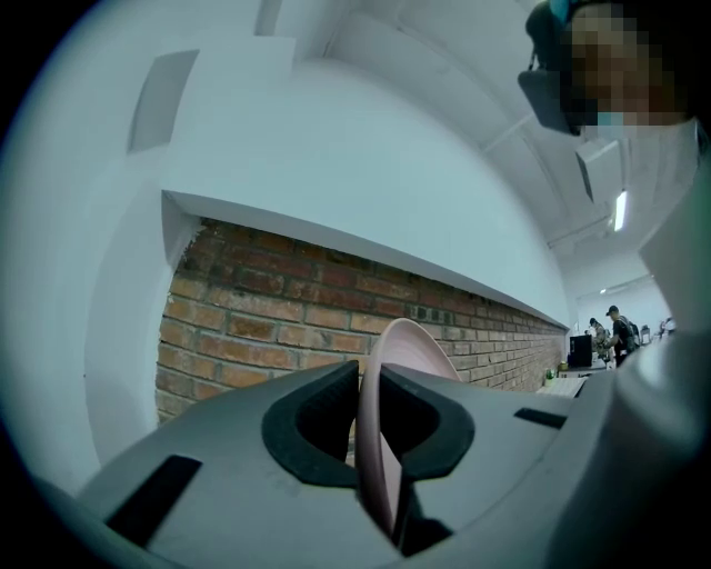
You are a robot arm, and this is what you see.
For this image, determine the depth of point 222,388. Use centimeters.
Approximately 28.2 cm.
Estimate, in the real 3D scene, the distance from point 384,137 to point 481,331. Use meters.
Approximately 0.906 m.
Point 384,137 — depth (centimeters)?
Approximately 45.6 cm.
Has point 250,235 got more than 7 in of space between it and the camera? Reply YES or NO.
YES.
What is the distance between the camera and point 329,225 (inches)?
Approximately 12.4 in.
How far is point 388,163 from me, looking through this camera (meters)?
Approximately 0.416 m.
